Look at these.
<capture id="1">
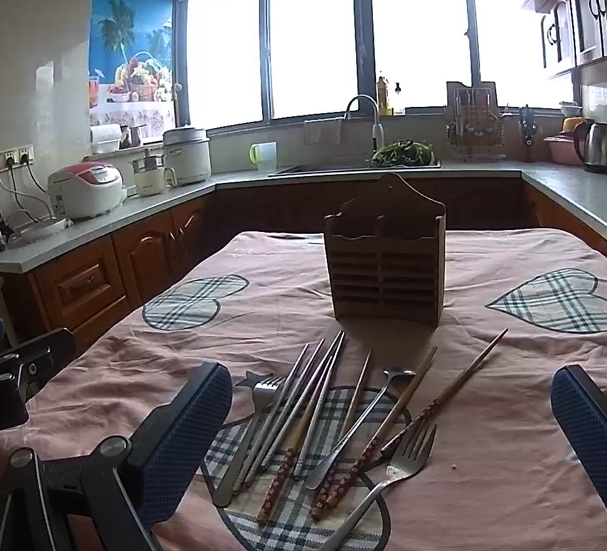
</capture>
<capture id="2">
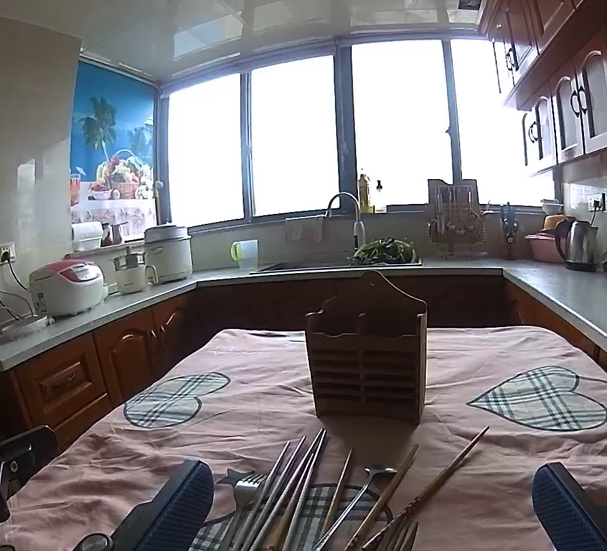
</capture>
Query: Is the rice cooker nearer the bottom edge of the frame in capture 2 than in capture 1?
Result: yes
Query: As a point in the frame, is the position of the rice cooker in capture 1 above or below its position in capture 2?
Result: above
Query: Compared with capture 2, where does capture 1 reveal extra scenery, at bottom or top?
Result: bottom
